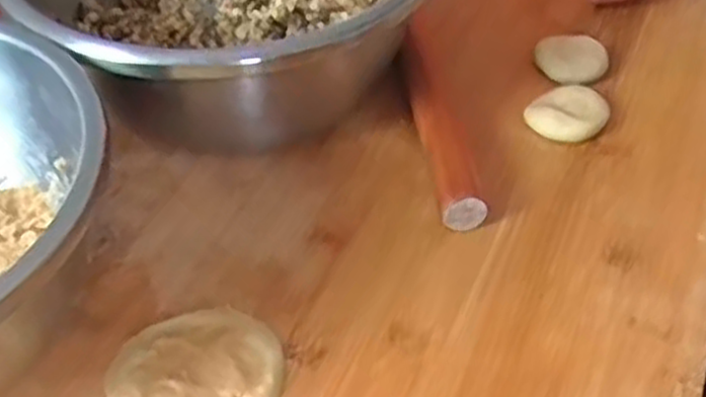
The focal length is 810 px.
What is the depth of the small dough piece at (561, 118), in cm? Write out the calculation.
Edge pixels: (522, 114), (610, 114)
True size ≈ 5.4 cm
Apparent size = 610 - 522 = 88 px
Depth = focal length · true size / apparent size = 810 · 5.4 / 88 = 49.7 cm
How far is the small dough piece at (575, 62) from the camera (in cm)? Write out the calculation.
Edge pixels: (533, 59), (609, 59)
True size ≈ 5.0 cm
Apparent size = 609 - 533 = 76 px
Depth = focal length · true size / apparent size = 810 · 5.0 / 76 = 53.3 cm
